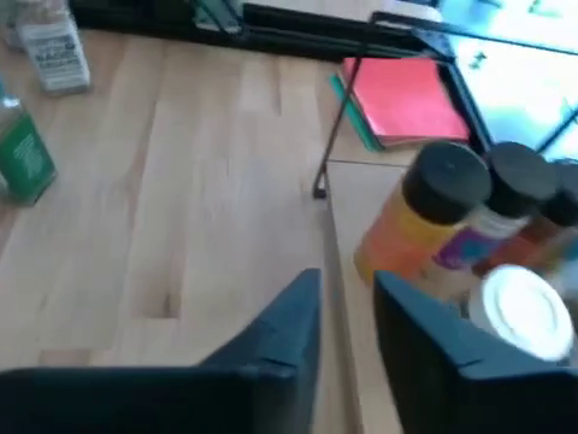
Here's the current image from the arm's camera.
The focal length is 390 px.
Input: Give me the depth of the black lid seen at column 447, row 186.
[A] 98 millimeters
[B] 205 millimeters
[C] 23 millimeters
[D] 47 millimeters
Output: B
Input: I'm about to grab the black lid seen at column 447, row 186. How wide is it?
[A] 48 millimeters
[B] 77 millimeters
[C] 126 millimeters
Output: A
